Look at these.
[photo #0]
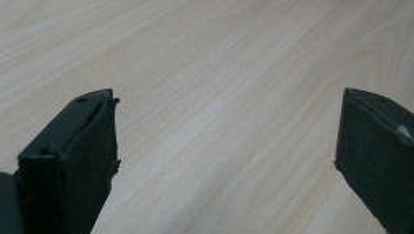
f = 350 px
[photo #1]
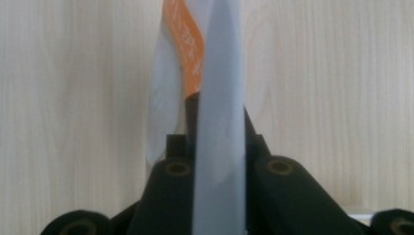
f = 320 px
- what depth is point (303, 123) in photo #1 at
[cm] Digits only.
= 32.9
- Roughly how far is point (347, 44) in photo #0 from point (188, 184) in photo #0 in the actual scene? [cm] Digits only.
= 16.4
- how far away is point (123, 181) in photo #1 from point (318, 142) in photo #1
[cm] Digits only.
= 19.7
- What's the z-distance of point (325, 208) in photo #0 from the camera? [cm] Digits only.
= 17.5
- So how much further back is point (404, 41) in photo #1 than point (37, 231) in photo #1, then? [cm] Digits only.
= 6.6
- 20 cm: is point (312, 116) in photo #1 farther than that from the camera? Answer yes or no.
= Yes.
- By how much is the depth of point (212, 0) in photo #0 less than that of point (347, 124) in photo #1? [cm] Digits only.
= 7.5
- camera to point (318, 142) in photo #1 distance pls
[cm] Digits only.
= 33.3
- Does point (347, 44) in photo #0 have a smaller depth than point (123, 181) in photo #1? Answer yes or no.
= Yes.
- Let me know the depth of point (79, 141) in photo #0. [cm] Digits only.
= 7.3
